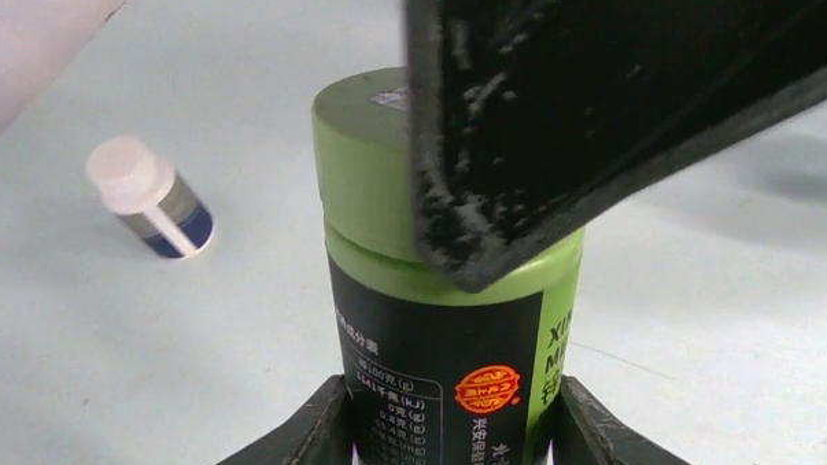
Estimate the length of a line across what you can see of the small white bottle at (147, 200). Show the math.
True size ~ 4.9 cm
Opposite edges: (125, 223), (176, 171)
Apparent size = sqrt((176 - 125)**2 + (223 - 171)**2) = 73 px
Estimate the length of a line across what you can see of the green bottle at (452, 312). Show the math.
True size ~ 4.7 cm
Opposite edges: (339, 327), (573, 298)
Apparent size = sqrt((573 - 339)**2 + (327 - 298)**2) = 236 px
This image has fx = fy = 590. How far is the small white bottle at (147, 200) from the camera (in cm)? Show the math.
Distance = focal length * true size / apparent size = 590 * 4.9 / 73 = 39.6 cm
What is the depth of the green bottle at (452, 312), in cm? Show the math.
Distance = focal length * true size / apparent size = 590 * 4.7 / 236 = 11.8 cm
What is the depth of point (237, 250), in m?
0.44
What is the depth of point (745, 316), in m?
0.38
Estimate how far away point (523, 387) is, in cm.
11.7
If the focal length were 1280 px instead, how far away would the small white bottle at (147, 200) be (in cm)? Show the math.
Distance = focal length * true size / apparent size = 1280 * 4.9 / 73 = 85.9 cm
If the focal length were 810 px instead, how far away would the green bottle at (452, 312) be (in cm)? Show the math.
Distance = focal length * true size / apparent size = 810 * 4.7 / 236 = 16.1 cm
